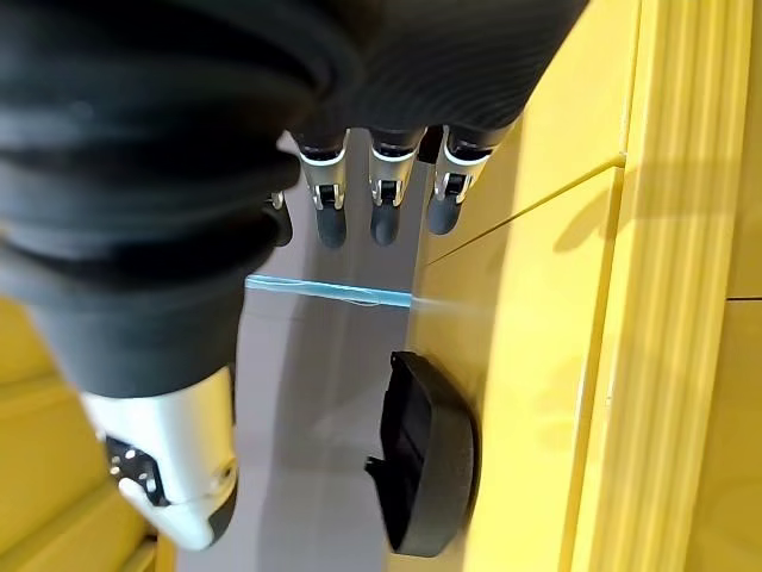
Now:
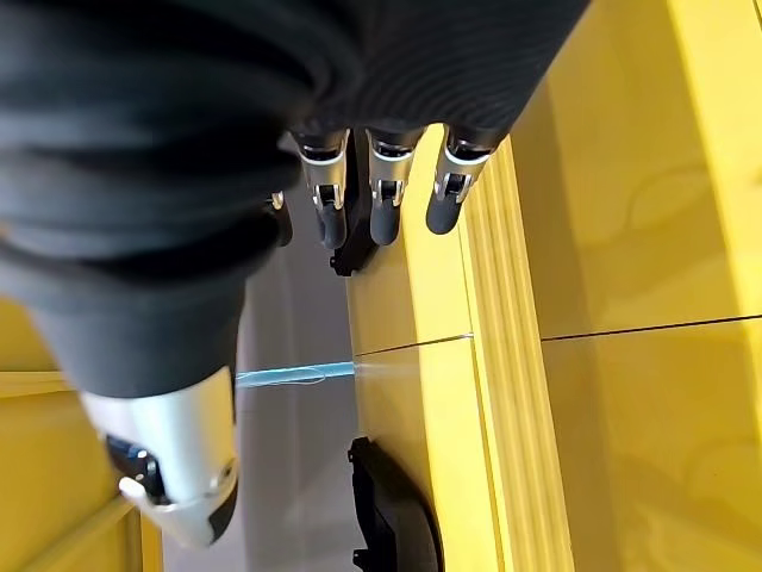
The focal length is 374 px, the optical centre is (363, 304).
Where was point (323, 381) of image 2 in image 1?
[376, 306]
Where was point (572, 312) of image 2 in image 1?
hidden
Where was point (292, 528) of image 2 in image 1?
[320, 439]
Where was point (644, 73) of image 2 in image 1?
out of view
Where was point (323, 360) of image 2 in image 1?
[379, 285]
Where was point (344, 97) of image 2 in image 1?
on the gripper
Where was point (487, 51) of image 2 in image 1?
on the gripper
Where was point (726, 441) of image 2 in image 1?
out of view
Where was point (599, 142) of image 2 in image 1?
out of view
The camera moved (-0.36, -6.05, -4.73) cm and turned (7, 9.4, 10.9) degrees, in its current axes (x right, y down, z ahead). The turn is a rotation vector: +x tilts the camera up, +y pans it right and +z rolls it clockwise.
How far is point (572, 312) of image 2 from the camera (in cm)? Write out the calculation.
Match in image 1: hidden, so can't triangulate
Depth by eye ≈ 48.1 cm
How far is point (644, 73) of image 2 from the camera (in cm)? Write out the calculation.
Match in image 1: out of view, so can't triangulate
Depth by eye ≈ 36.9 cm
